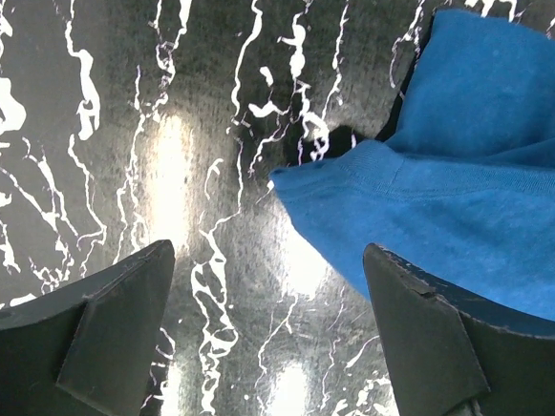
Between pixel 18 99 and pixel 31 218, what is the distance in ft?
0.254

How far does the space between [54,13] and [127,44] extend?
4.3cm

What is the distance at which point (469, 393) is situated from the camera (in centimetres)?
7.2

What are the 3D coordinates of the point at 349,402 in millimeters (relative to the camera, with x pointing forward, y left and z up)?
(302, -58, -158)

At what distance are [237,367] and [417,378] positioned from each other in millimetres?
218

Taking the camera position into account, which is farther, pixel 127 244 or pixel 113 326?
pixel 127 244

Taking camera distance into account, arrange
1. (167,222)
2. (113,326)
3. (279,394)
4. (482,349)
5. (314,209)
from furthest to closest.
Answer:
(279,394)
(167,222)
(314,209)
(113,326)
(482,349)

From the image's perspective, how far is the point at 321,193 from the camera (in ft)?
0.664

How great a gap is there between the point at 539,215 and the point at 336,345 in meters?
0.164

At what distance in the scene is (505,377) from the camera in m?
0.061

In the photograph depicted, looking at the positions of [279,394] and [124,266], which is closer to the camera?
[124,266]

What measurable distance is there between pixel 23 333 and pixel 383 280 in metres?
0.101

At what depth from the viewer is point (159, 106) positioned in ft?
0.751

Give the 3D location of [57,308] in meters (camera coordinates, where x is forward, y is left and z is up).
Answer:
(0.078, 0.047, -0.021)

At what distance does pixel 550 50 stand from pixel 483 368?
217 millimetres

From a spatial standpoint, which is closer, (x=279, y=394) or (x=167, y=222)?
(x=167, y=222)

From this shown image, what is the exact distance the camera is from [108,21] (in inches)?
8.41

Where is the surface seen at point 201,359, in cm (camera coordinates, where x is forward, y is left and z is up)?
(28.4, 5.9, -11.6)

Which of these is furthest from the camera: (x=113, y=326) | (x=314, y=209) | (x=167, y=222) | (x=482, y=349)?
(x=167, y=222)

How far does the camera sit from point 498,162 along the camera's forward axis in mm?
220

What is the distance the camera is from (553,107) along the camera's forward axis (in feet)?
0.703

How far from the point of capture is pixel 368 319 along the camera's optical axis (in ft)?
0.919

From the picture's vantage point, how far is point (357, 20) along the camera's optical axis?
8.65 inches
